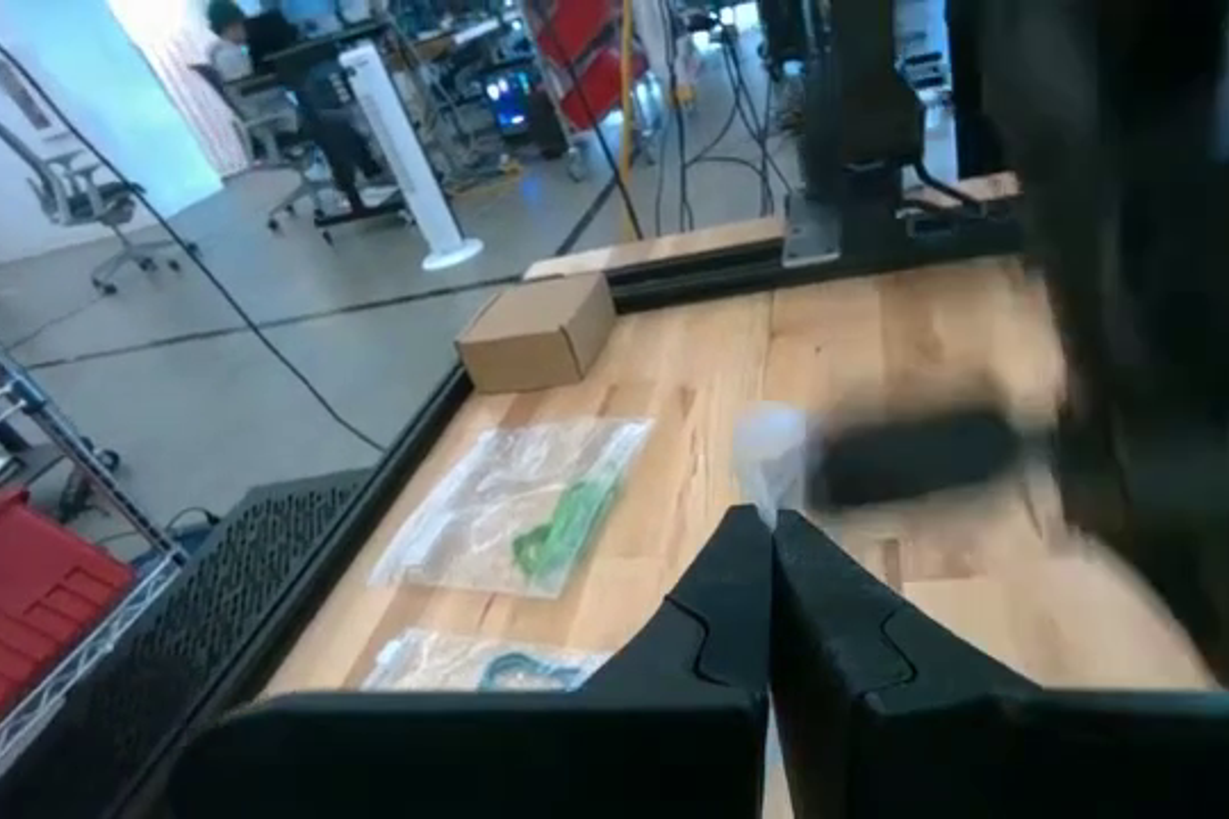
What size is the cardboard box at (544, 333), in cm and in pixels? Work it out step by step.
Actual size: about 13.7 cm
Opposite edges: (458, 348), (613, 322)
Size in pixels = sqrt((613 - 458)^2 + (348 - 322)^2) = 157 px
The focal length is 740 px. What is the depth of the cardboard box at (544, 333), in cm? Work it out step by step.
Depth = focal length * actual size / size in pixels = 740 * 13.7 / 157 = 64.6 cm
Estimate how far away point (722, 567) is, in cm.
8.1
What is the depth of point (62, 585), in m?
1.063
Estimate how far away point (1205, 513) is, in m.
0.150
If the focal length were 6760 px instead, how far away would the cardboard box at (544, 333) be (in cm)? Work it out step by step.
Depth = focal length * actual size / size in pixels = 6760 * 13.7 / 157 = 589.9 cm
